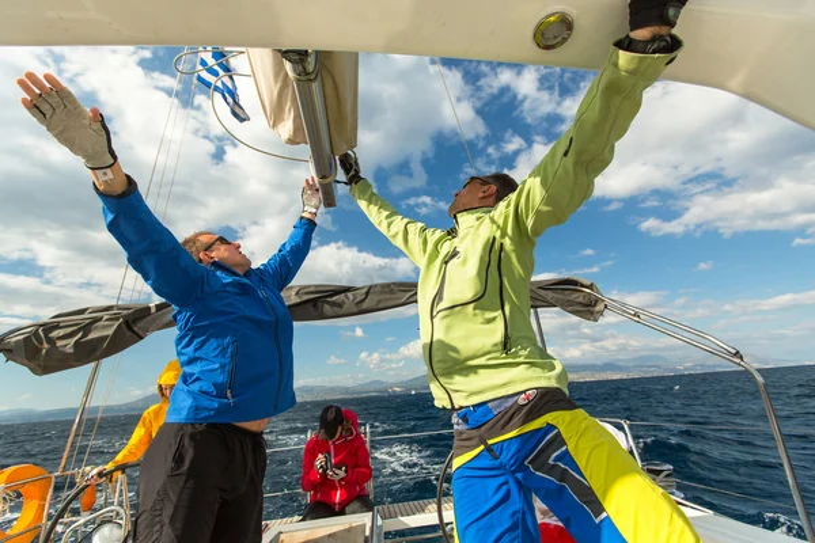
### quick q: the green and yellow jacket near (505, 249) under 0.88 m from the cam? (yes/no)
No

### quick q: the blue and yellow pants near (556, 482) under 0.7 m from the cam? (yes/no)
No

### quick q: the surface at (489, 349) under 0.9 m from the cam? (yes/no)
No

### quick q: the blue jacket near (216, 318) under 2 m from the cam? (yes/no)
Yes

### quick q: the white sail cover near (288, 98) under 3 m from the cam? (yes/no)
Yes

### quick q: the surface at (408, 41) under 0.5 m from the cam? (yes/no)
No

